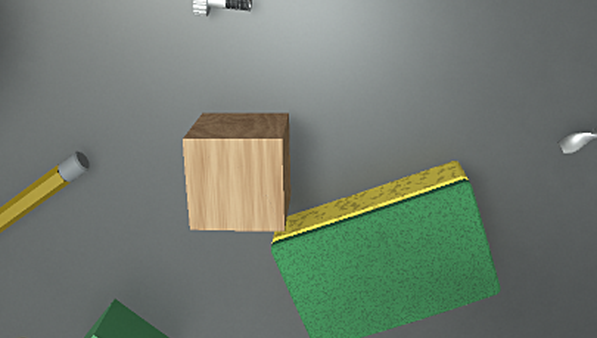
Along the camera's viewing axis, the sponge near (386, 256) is 10.7 in out.
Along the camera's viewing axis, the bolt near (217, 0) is 10.2 in out.
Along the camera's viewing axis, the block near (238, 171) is 9.9 in out.
